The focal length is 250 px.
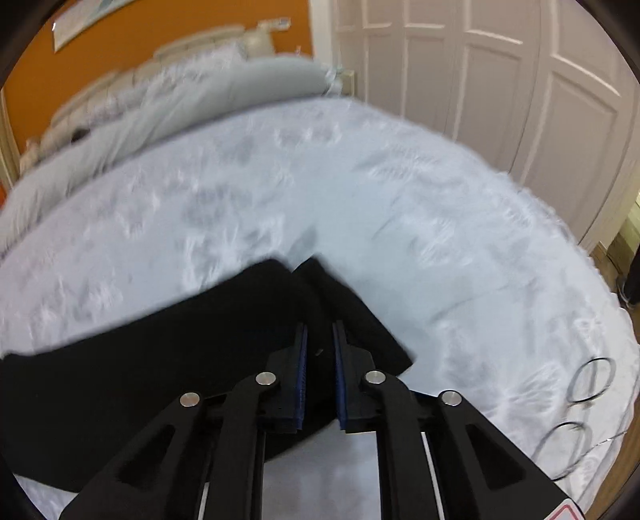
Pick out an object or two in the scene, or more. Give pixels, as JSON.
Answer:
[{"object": "pants", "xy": [352, 316]}]

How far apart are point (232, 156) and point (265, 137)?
89mm

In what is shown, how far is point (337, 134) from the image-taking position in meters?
0.40

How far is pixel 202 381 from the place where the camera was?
139 millimetres

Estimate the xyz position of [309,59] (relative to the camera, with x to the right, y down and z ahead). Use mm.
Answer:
(-38, -667, 584)

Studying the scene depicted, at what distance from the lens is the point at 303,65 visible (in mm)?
563

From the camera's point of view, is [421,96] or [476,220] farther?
[421,96]

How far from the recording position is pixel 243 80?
1.748 ft

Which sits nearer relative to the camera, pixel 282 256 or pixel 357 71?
pixel 282 256

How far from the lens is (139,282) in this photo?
20.8 centimetres

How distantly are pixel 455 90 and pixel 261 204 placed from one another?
111.4 cm

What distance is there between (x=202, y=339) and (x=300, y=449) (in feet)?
0.33

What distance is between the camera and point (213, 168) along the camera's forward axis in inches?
13.90

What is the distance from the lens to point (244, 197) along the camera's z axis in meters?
0.28

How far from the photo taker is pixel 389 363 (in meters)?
0.14

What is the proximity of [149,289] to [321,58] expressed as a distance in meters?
2.09

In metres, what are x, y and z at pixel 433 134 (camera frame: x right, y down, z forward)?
(0.221, -0.265, 0.402)

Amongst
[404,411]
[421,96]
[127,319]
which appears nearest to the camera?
[404,411]
